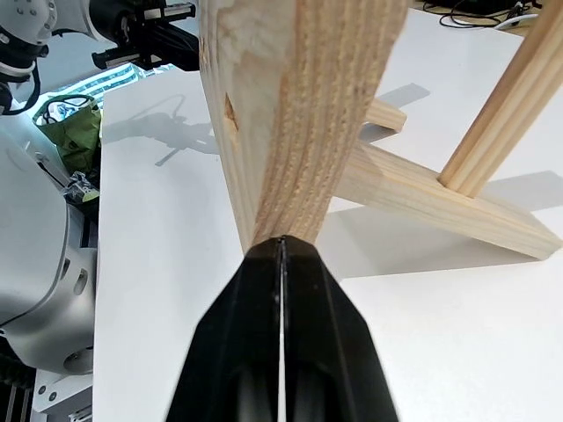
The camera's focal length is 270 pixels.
Query: Using depth, how far is pixel column 417, row 396 from pixel column 75, row 320? Measure in mm.
Result: 285 mm
Query: nearer the camera? pixel column 481, row 36 or pixel column 279, row 119
Result: pixel column 279, row 119
Query: From the camera's viewpoint, is pixel column 325, row 115 closer in than pixel column 459, row 383? Return a boolean.
Result: true
Query: Compute the depth of pixel column 268, row 94 in camera coordinates. Measure in mm.
Result: 77 mm
Query: Give me the range from the camera to pixel column 417, row 396. Measure in mm.
Result: 166 mm
Query: distance camera pixel column 75, row 320
Measure in mm.
Result: 245 mm
Query: If you stretched a string from pixel column 481, row 36 straight to pixel column 279, row 119, how long would it be? Measure in mm.
Result: 557 mm
